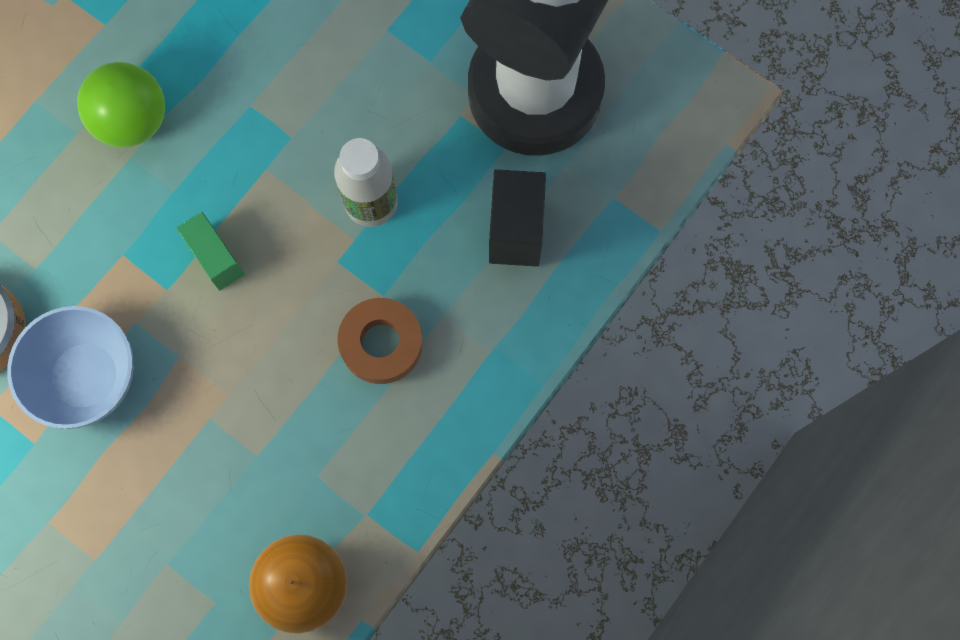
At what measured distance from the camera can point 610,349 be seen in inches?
79.41

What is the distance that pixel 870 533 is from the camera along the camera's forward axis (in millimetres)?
1040

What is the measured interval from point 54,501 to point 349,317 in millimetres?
280

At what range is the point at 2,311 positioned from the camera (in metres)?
1.020

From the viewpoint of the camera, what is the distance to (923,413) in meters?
1.174

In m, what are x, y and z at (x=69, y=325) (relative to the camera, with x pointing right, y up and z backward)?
(-0.336, -0.005, -1.033)

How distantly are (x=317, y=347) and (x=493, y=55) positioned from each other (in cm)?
28.4

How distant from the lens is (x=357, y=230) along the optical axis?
1.072 m

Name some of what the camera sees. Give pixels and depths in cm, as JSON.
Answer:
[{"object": "bottle", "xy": [366, 183], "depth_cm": 98.9}]

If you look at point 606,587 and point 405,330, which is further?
point 606,587

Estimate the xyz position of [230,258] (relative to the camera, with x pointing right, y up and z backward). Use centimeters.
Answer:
(-20.4, 5.0, -102.9)

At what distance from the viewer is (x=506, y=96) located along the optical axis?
105.2 cm

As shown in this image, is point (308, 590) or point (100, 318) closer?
point (308, 590)

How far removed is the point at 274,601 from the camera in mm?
936

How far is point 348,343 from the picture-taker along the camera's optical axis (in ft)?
3.376

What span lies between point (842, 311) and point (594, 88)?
109.7 centimetres

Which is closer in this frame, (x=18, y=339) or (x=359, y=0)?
(x=18, y=339)

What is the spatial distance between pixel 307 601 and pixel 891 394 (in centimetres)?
76.1
